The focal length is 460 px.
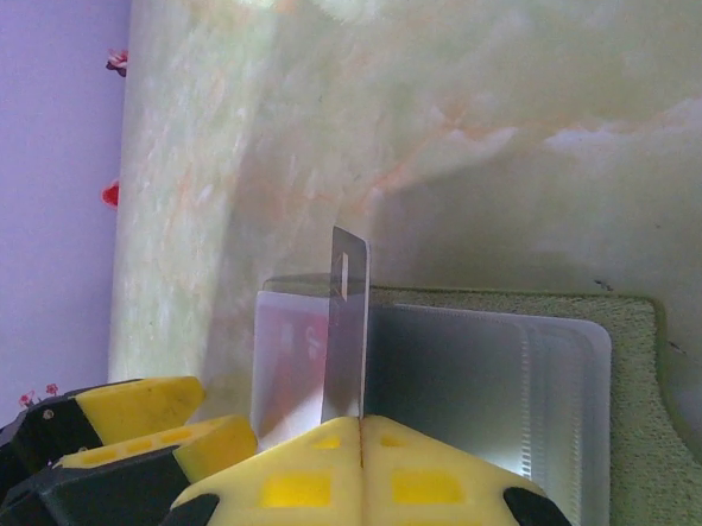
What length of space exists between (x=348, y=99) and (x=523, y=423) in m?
0.12

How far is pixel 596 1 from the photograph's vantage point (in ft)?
0.31

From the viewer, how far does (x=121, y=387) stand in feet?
0.84

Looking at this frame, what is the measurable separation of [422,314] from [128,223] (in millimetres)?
428

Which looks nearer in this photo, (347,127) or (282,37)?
(347,127)

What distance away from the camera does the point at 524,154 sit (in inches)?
4.18

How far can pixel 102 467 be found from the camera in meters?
0.14

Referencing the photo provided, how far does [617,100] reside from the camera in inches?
3.54

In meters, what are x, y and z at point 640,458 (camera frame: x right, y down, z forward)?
(0.053, 0.036, 0.084)

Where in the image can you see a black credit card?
(349,324)

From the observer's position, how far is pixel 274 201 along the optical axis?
206 millimetres

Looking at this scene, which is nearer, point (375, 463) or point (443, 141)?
point (375, 463)

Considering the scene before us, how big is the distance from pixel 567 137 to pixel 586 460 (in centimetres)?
6.6

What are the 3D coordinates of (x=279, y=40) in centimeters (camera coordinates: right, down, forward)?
(-3.3, -10.2, 21.2)

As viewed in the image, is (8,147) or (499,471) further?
(8,147)

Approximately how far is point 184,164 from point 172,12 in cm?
15.1

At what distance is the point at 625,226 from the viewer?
8.8 centimetres

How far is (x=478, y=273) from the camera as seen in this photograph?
0.377 ft
